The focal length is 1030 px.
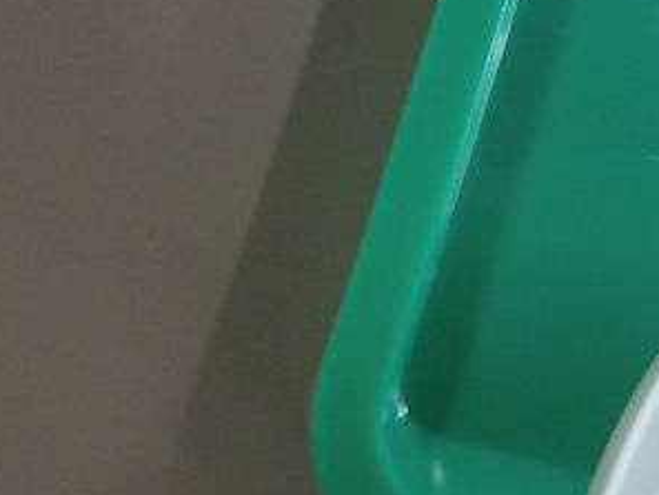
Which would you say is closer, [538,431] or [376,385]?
[376,385]

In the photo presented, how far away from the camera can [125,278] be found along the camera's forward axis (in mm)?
235

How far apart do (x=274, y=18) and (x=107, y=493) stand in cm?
11.1

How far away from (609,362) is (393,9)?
0.329ft

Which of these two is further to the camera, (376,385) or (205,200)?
(205,200)

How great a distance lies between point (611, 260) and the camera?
0.25 meters

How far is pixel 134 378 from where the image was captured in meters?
0.24

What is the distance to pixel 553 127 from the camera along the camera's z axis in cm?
24.2

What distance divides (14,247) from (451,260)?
0.312 feet

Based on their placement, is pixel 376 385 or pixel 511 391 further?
pixel 511 391

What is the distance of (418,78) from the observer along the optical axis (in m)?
0.21

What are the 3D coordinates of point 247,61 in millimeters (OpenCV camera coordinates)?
(-18, -42, 234)

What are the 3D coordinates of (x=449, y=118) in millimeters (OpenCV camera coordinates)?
(24, -26, 210)

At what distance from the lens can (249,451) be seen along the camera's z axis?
0.24 m

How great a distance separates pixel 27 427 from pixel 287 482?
0.188 ft

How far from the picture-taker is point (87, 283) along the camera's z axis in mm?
234

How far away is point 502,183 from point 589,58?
0.123 feet

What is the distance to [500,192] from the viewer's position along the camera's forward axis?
0.24 m

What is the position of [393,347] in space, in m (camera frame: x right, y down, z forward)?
(0.013, 0.020, 0.212)

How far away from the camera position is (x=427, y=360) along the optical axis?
241 millimetres

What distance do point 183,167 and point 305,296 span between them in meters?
0.04
